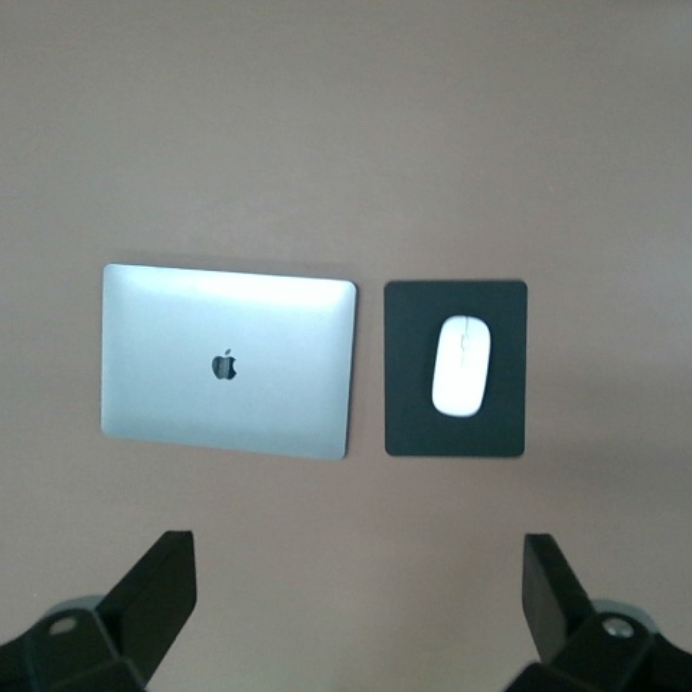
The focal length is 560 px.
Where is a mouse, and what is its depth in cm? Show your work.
Position in the image: (459, 366)
Opposite edges: (454, 415), (468, 318)
Span in the image = √((468 − 454)² + (415 − 318)²) = 98 px
Physical span ≈ 11.2 cm
Depth = focal length × physical span ÷ span in the image = 560 × 11.2 ÷ 98 = 64.0 cm
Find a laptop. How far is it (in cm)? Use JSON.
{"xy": [173, 361], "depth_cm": 66.6}
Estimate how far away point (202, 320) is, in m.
0.658
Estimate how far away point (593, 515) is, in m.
0.661
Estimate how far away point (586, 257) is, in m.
0.631
